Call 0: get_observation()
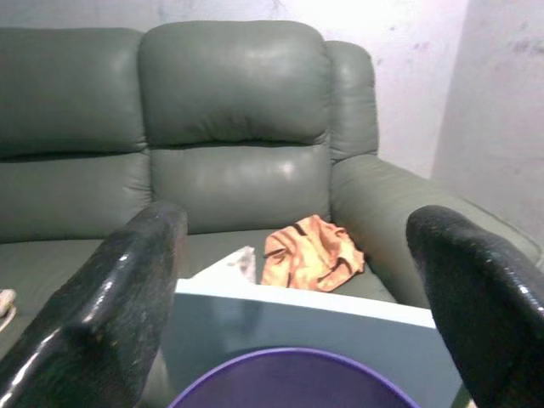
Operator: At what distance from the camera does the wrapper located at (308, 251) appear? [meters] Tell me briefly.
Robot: About 0.832 m from the camera.
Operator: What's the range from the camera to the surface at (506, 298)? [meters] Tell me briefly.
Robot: 0.061 m, roughly.
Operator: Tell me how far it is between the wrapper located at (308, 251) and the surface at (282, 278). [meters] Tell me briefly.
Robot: Around 0.094 m.
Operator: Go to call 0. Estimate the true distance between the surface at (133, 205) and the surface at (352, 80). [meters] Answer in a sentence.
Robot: It's about 0.728 m.
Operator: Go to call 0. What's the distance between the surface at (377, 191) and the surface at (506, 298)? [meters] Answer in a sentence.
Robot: They're about 0.838 m apart.
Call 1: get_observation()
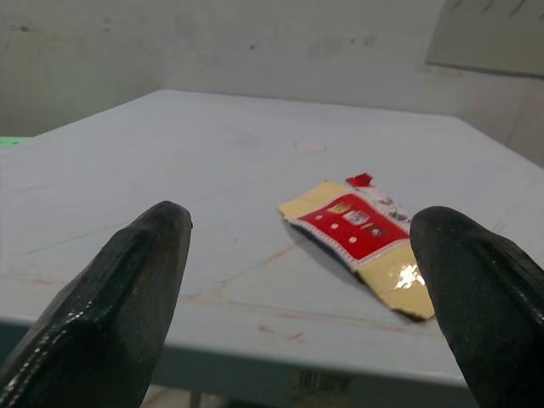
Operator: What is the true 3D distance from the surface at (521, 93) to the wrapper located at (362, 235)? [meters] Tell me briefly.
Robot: Just about 0.879 m.
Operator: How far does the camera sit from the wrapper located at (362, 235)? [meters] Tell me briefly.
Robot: 0.285 m from the camera.
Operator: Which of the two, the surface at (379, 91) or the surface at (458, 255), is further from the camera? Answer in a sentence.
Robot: I think the surface at (379, 91).
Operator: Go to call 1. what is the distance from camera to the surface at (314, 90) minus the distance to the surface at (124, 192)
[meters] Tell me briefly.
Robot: About 0.561 m.
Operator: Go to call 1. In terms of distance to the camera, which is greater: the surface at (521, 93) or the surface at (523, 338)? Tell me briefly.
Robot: Looks like the surface at (521, 93).
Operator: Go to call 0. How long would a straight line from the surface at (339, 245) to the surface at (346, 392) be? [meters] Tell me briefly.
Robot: Close to 0.440 m.
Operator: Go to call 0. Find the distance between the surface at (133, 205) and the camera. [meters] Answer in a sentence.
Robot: Its depth is about 0.951 m.
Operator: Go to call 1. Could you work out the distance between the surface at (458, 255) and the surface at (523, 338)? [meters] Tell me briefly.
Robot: Just about 0.021 m.
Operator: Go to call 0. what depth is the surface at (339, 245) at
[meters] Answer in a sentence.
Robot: I'd say 0.814 m.
